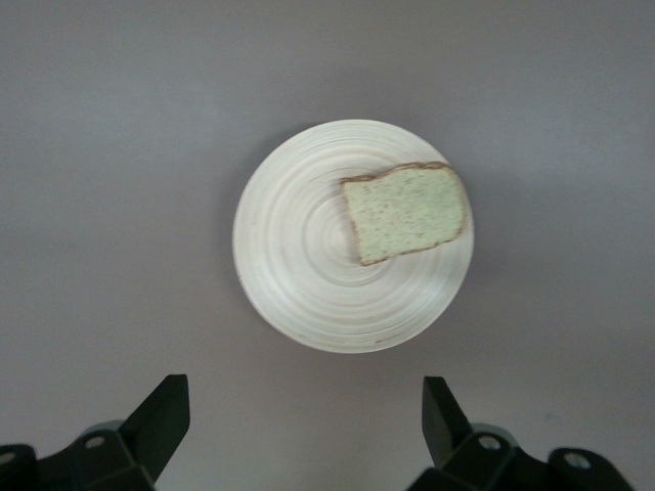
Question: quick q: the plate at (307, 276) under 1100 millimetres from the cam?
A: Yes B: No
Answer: A

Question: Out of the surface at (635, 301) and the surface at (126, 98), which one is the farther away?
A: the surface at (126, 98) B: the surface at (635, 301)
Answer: B

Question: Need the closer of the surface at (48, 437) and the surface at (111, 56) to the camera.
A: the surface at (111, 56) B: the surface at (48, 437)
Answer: A

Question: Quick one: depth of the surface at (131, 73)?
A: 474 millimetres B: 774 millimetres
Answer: A

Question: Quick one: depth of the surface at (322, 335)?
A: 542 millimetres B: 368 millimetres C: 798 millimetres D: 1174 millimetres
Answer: A

